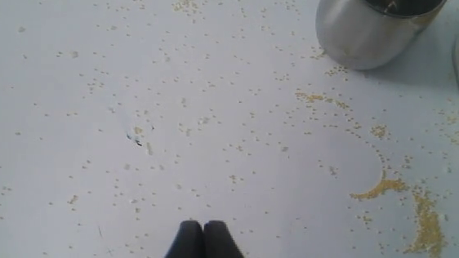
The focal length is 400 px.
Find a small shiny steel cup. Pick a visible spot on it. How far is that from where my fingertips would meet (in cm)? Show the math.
Where the fingertips would meet: pixel (202, 251), depth ~ 12.0 cm
Small shiny steel cup: pixel (374, 8), depth ~ 24.9 cm
Ahead = object depth - fingertip depth = 24.9 - 12.0 = 12.9 cm
Right of the fingertips ~ 10.7 cm
Down from the fingertips ~ -11.5 cm
Distance = sqrt(ahead**2 + right**2 + down**2) = sqrt(12.9**2 + 10.7**2 + (-11.5)**2) = 20.3 cm
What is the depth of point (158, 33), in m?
0.324
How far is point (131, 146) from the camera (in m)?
0.293
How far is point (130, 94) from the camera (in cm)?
30.7
